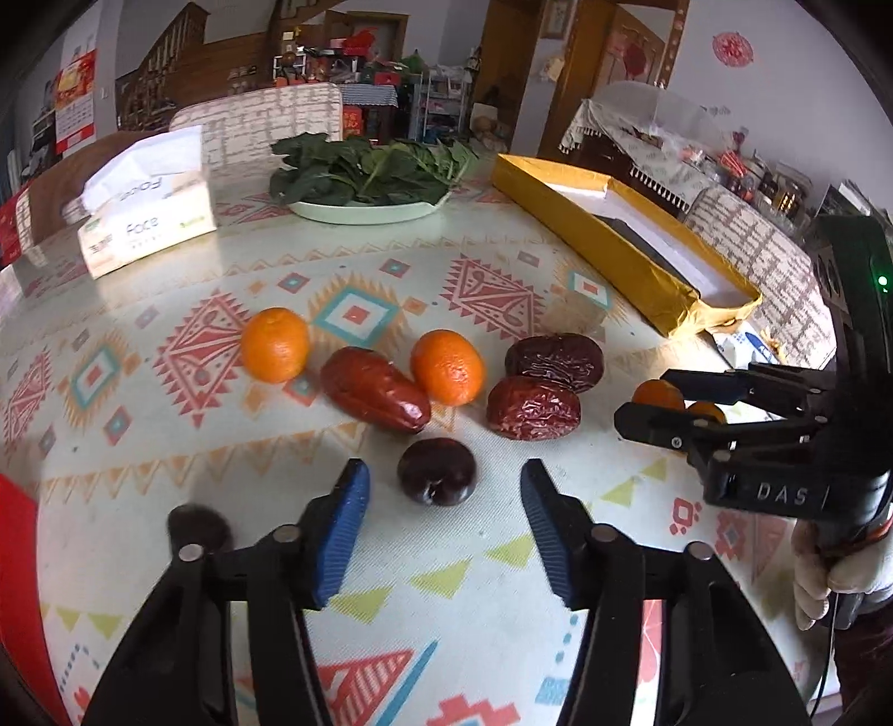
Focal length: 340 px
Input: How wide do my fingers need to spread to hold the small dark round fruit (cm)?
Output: 3.0
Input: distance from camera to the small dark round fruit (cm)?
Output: 11.8
